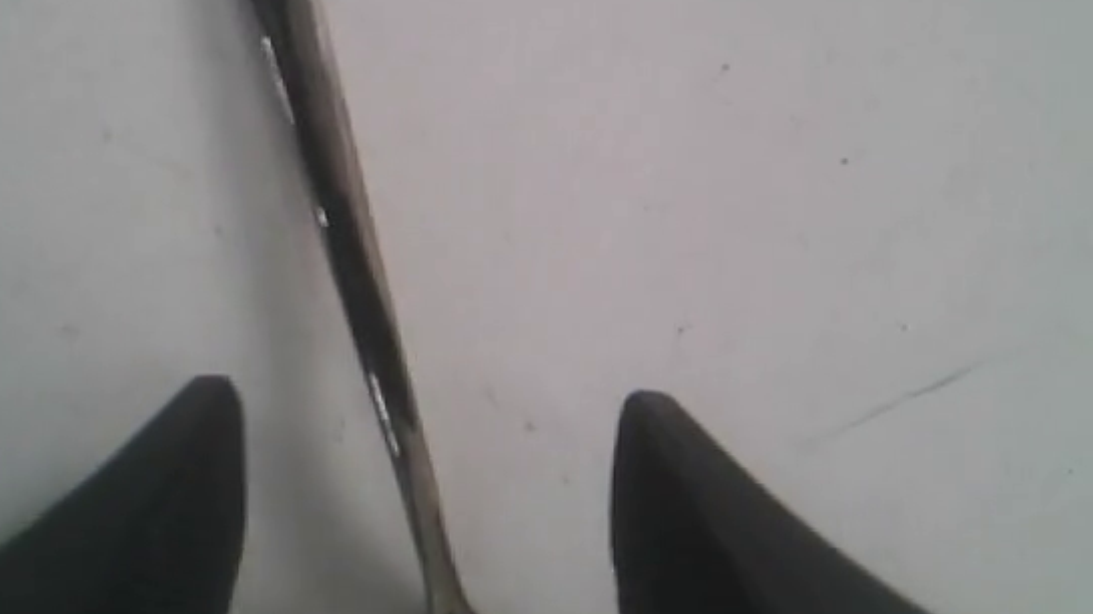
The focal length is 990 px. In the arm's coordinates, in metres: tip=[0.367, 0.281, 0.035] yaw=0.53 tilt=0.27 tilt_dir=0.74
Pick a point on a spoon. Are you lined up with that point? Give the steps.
Spoon: at (343, 239)
Going straight down, the gripper lands at: (393, 406)
Gap right in the picture ~ -0.007 m
Gap up in the picture ~ 0.025 m
Picture right, in the arm's axes = (cos(yaw), sin(yaw)) = (cos(0.53), sin(0.53)) = (0.863, 0.506)
Picture up, in the arm's axes = (-sin(yaw), cos(yaw)) = (-0.506, 0.863)
Move = gap right * picture right + gap up * picture up = -0.007 * (0.863, 0.506) + 0.025 * (-0.506, 0.863) = (-0.019, 0.018) m
Target = tip + move = (0.367, 0.281) + (-0.019, 0.018) = (0.348, 0.299) m
Distance to move = sqrt((-0.019)**2 + 0.018**2) = 0.026 m
Lined up (within 0.02 m)? 0.026 >= 0.02, so no
